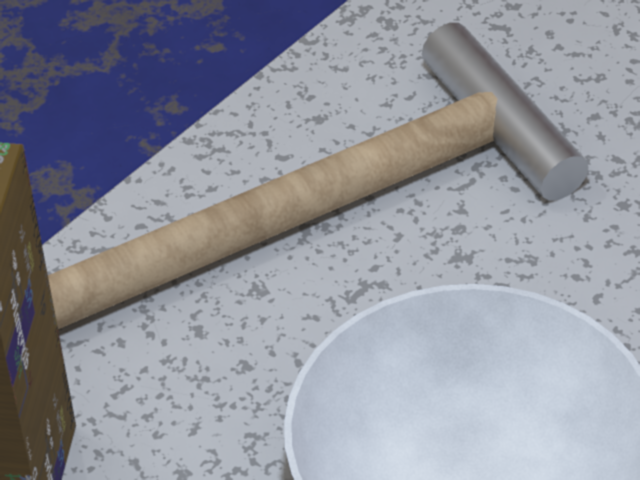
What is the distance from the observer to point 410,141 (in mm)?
1114

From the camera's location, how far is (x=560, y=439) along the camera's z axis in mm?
1013

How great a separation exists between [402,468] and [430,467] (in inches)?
0.47

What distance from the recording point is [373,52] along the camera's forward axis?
1192 mm

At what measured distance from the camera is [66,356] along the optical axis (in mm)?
1064

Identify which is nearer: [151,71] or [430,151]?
[430,151]

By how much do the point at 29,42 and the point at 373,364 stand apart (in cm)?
136.1

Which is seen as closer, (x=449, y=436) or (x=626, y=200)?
(x=449, y=436)

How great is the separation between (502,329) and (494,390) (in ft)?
0.089

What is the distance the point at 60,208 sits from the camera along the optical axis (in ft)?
7.114

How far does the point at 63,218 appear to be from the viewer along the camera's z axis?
2.160 metres

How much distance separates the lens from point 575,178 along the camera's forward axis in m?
1.113

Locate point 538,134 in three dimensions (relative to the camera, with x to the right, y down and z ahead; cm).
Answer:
(10.4, -5.0, 111.0)

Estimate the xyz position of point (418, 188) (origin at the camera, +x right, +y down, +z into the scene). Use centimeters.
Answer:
(4.7, -2.5, 112.6)

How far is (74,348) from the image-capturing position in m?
1.067

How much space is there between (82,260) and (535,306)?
0.729 ft

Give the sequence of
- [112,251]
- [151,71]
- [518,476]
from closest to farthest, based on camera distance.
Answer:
[518,476], [112,251], [151,71]

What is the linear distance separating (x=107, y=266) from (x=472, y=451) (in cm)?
18.9

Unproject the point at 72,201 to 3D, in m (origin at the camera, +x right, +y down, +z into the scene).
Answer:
(-0.230, -0.036, 2.174)

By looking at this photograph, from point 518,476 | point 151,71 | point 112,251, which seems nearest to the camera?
point 518,476

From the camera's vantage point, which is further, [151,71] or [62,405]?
[151,71]

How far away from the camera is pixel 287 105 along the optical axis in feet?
3.834

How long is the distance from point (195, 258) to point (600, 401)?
20.2cm
